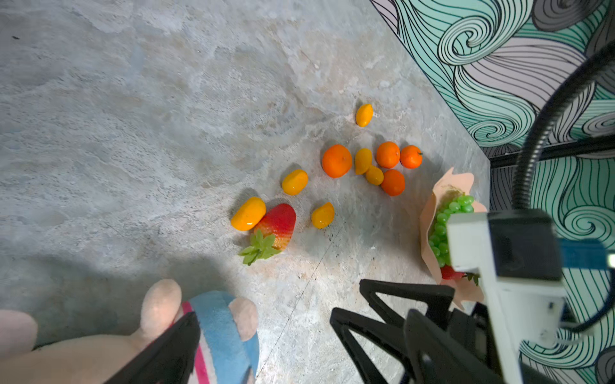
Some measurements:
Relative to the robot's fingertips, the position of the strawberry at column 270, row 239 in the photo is higher.
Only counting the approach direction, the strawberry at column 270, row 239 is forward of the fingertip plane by 11.5 cm.
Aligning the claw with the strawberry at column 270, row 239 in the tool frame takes 3.3 cm left and 4.8 cm down.
